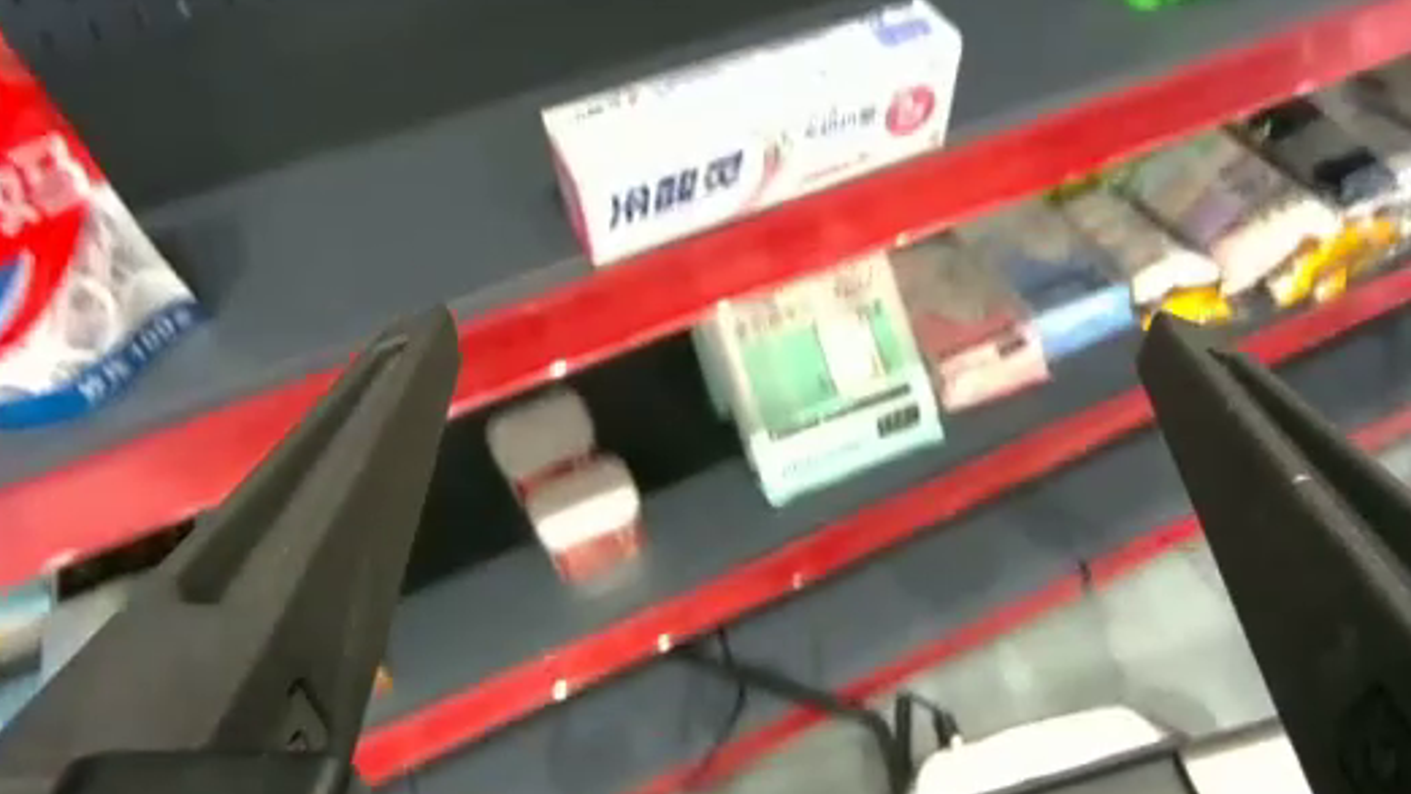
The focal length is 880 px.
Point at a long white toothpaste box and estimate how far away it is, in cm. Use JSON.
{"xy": [713, 142], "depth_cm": 37.6}
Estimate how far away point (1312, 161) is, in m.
0.907
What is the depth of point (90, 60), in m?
0.520
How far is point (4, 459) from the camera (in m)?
0.366
